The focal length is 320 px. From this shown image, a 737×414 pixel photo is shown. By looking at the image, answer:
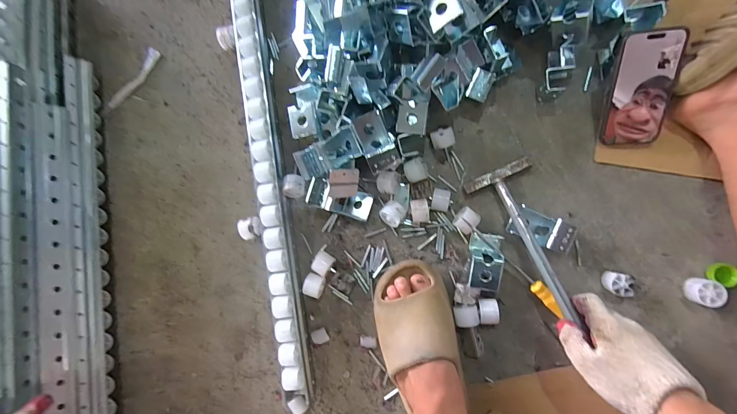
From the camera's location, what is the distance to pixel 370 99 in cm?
46.8

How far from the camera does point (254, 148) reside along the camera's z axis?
0.53 m

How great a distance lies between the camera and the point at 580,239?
1.578ft

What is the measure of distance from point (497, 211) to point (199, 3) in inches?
25.37

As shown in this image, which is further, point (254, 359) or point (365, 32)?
point (254, 359)

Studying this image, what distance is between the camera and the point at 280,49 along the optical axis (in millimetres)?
577

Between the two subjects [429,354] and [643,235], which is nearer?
[429,354]

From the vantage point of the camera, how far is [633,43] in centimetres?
41.7

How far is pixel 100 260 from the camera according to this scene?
1.888 ft

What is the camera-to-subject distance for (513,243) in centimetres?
50.1

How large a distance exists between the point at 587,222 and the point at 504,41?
12.09 inches

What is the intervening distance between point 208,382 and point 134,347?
15.6cm

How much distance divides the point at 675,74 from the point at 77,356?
980 mm

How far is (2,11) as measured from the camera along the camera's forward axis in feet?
1.80

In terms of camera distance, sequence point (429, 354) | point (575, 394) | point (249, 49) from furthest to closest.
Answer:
point (249, 49) > point (575, 394) > point (429, 354)

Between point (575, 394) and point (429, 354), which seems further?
point (575, 394)

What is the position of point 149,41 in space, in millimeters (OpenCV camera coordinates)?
(-405, -306, 599)

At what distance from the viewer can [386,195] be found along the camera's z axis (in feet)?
1.73

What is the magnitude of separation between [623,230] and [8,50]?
40.34 inches

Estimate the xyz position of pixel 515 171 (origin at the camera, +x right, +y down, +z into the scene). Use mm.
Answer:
(220, -53, 484)

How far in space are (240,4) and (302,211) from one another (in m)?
0.36

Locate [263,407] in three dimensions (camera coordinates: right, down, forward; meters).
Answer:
(-0.174, 0.334, 0.538)

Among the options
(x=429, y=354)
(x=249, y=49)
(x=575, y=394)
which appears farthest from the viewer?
(x=249, y=49)
